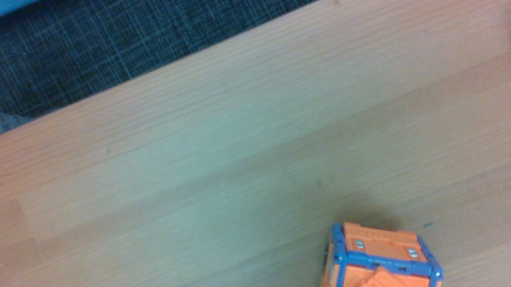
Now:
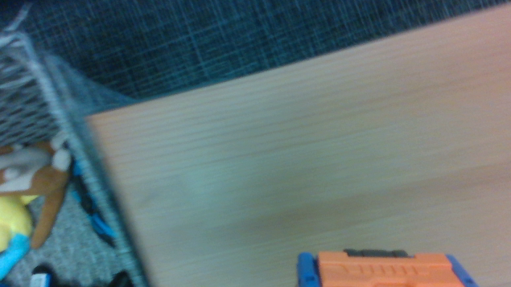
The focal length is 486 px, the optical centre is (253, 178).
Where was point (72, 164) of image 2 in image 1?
hidden
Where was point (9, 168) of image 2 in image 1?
out of view
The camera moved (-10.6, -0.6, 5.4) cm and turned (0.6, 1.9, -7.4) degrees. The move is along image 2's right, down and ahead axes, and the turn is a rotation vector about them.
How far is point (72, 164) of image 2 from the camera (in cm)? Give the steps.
In image 1: hidden, so can't triangulate
Estimated depth ≈ 48.4 cm
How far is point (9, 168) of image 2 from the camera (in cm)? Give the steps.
In image 1: out of view, so can't triangulate
Estimated depth ≈ 45.1 cm
